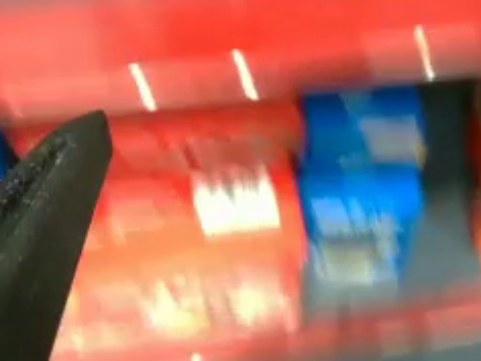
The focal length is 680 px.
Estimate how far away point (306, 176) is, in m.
0.537
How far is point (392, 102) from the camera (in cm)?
56.3
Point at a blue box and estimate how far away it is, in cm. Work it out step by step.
Position in the image: (363, 123)
Edges: (307, 130), (423, 125)
Size in the image = sqrt((423 - 307)^2 + (130 - 125)^2) = 116 px
Actual size: about 9.5 cm
Depth = focal length * actual size / size in the image = 680 * 9.5 / 116 = 55.7 cm
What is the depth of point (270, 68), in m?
0.264
